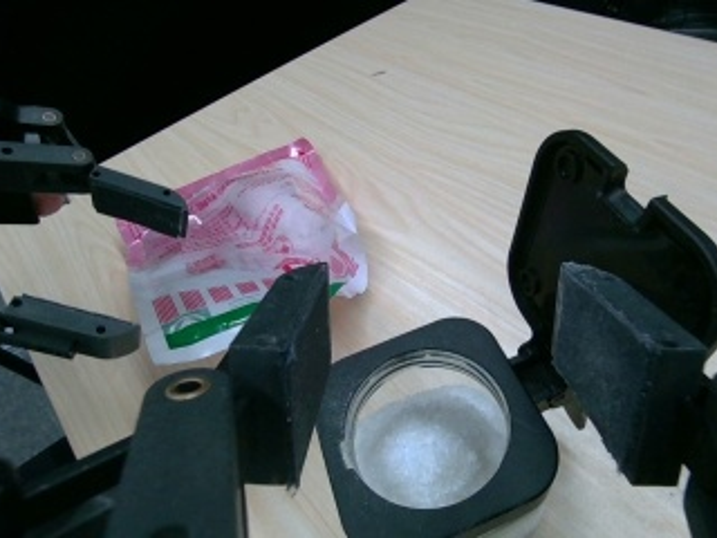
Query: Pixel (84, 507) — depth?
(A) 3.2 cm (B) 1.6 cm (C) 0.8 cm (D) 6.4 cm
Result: (D) 6.4 cm
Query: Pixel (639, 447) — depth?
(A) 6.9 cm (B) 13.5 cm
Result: (A) 6.9 cm
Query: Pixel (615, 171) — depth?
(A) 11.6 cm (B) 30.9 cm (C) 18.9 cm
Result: (A) 11.6 cm
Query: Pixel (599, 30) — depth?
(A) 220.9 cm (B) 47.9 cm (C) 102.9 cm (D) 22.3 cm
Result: (B) 47.9 cm
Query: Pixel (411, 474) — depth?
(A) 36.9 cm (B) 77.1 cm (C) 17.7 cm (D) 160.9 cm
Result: (C) 17.7 cm
